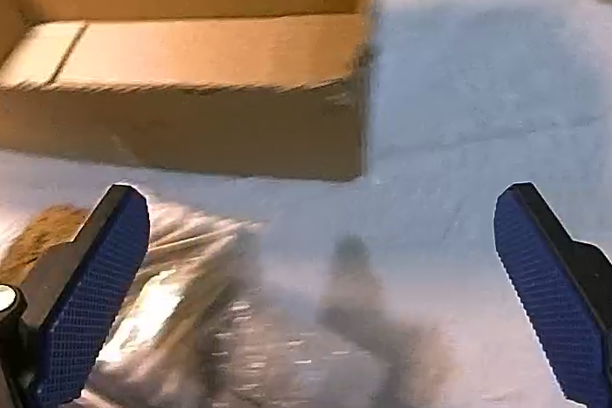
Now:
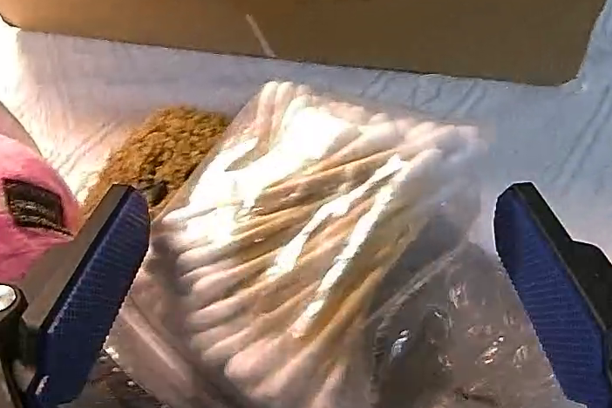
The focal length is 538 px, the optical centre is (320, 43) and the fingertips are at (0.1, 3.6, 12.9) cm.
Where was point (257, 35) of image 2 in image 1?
[123, 149]
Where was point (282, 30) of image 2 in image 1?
[139, 146]
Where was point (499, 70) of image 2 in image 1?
[298, 172]
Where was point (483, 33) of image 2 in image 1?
[270, 146]
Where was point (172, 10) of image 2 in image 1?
[63, 131]
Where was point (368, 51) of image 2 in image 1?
[198, 161]
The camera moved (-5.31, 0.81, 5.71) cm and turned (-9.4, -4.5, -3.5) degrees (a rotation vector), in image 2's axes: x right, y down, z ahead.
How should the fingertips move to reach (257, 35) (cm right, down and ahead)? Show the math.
Match in image 1: (123, 149)
Lens distortion: too large to triangulate
Estimated depth ≈ 18.8 cm
Right of the camera = (x - centre x) · depth / focal length = (257 - 320) · 18.8 / 538 = -2.2 cm
Down from the camera = (y - centre y) · depth / focal length = (35 - 43) · 18.8 / 538 = -0.3 cm
From the fingertips = (right, down, depth) - fingertips = (-2.2, -0.3, 18.8) - (0.1, 3.6, 12.9) = (-2.3, -3.9, 5.9) cm
Would the fingertips close on that exact spot? no
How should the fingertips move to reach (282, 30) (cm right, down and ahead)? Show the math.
Match in image 1: (139, 146)
Lens distortion: too large to triangulate
Estimated depth ≈ 18.1 cm
Right of the camera = (x - centre x) · depth / focal length = (282 - 320) · 18.1 / 538 = -1.3 cm
Down from the camera = (y - centre y) · depth / focal length = (30 - 43) · 18.1 / 538 = -0.4 cm
From the fingertips = (right, down, depth) - fingertips = (-1.3, -0.4, 18.1) - (0.1, 3.6, 12.9) = (-1.4, -4.0, 5.2) cm
Would the fingertips close on that exact spot? no
